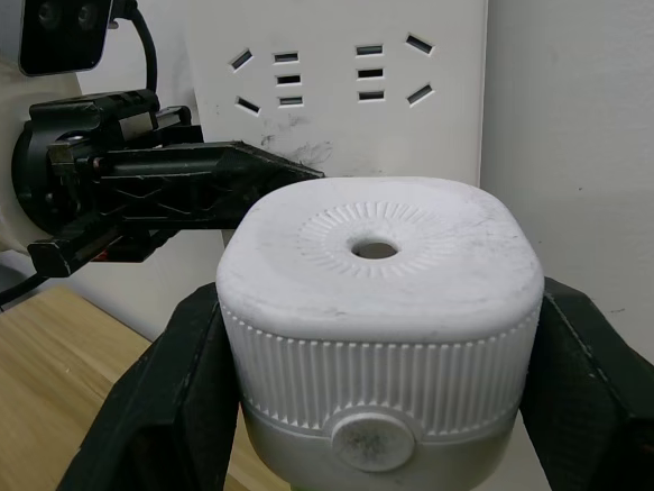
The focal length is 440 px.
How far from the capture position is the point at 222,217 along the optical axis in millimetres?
128

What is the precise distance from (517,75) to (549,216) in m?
0.057

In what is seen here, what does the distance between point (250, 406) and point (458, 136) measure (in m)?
0.099

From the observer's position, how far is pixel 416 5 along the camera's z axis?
116 mm

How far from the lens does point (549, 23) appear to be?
0.471ft

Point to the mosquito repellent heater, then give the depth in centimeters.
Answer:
(377, 306), 6.4 centimeters

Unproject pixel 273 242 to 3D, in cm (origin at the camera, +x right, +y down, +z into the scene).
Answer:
(-1.0, -0.1, 8.1)

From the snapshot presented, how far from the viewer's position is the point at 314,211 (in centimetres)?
9.3

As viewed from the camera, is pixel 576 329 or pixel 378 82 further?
pixel 378 82

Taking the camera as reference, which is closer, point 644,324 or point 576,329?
point 576,329

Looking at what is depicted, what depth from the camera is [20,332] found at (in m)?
0.495

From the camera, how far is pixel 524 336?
6.7 cm

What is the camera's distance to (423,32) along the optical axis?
0.390 ft

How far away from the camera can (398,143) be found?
132mm

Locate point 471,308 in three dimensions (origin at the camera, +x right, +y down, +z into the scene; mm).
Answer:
(21, 9, 63)

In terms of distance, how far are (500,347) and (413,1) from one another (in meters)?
0.095

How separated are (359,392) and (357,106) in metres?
0.088

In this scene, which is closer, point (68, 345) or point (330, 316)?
point (330, 316)
